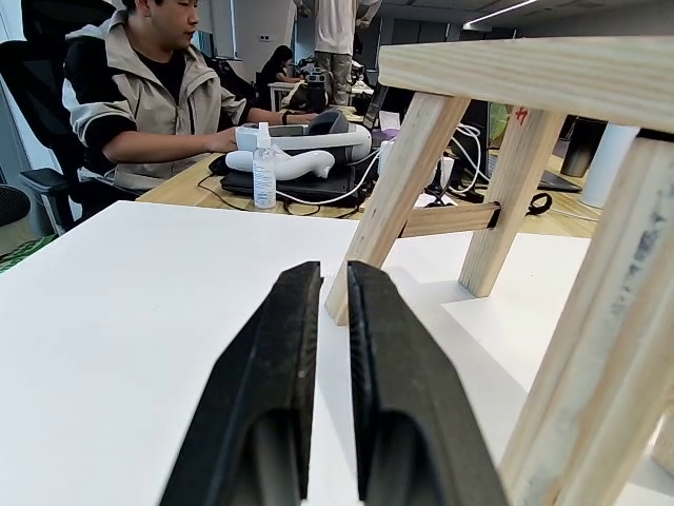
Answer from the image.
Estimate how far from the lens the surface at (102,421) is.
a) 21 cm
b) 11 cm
a) 21 cm
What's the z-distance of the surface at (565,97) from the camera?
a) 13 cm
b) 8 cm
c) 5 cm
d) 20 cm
a) 13 cm
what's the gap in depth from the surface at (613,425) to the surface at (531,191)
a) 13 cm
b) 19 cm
b) 19 cm
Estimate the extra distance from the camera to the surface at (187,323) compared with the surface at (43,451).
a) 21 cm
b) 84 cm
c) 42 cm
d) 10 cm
d) 10 cm
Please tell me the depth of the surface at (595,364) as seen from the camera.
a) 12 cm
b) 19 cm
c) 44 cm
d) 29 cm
a) 12 cm
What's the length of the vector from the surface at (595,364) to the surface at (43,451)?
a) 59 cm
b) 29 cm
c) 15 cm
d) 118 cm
b) 29 cm
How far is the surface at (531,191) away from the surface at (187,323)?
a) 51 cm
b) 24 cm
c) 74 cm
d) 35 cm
d) 35 cm
